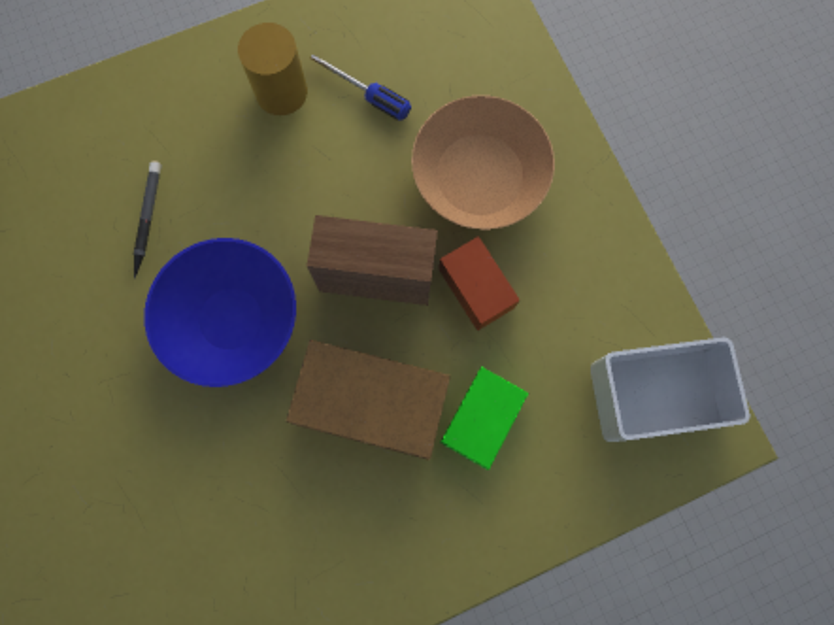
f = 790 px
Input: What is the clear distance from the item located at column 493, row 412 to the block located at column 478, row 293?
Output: ~0.034 m
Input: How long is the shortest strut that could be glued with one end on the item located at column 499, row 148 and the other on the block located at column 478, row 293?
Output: ~0.006 m
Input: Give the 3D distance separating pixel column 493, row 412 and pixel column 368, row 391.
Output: ~0.105 m
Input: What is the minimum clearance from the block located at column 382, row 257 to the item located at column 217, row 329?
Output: ~0.018 m
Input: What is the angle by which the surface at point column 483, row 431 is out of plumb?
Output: ~90 degrees
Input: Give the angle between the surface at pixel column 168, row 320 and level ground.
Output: ~47 degrees
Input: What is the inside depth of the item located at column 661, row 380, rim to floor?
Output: ~0.053 m
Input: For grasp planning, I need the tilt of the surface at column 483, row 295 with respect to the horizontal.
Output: ~0 degrees
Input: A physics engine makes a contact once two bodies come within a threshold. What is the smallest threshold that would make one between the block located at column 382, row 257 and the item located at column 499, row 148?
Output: ~0.027 m
